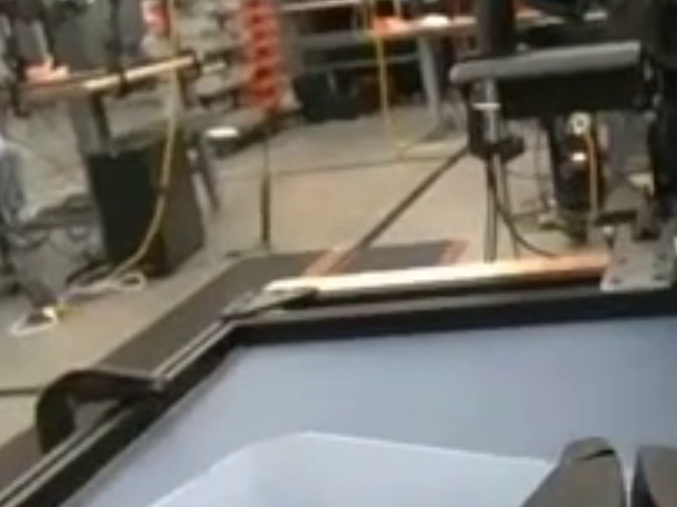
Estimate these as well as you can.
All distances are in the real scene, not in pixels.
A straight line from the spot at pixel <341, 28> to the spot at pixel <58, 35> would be 45.8 in long.
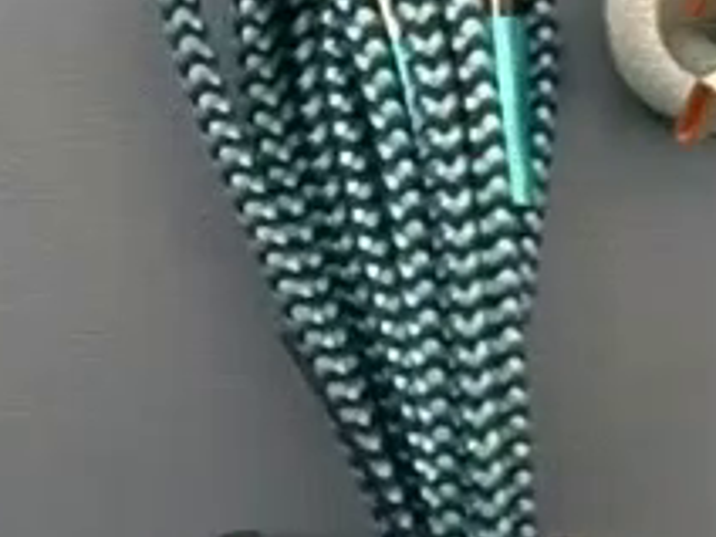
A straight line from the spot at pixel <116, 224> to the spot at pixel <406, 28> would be 1.4 in long.
